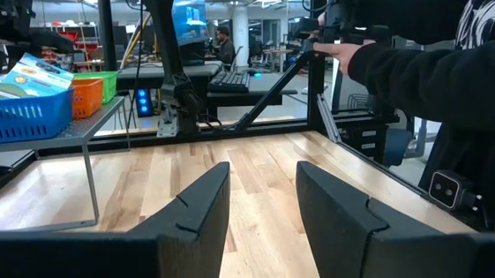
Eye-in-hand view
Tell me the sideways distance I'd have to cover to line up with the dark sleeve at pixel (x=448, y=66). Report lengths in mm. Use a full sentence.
Measured left/right from the fingertips, the dark sleeve at pixel (x=448, y=66) sits 255mm right.

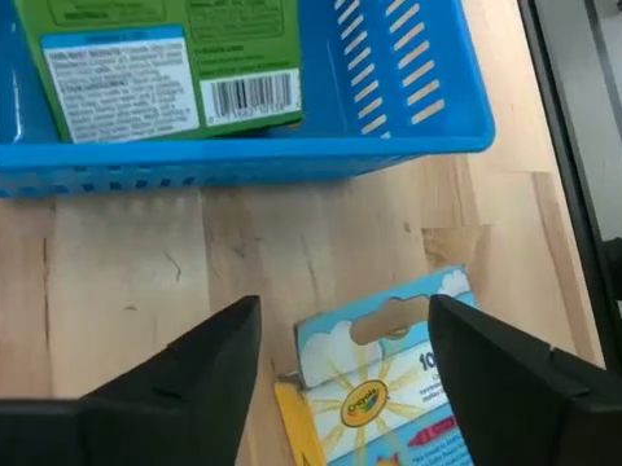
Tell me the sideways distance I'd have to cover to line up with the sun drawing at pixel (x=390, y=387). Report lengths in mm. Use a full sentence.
Measured left/right from the fingertips, the sun drawing at pixel (x=390, y=387) sits 14mm right.

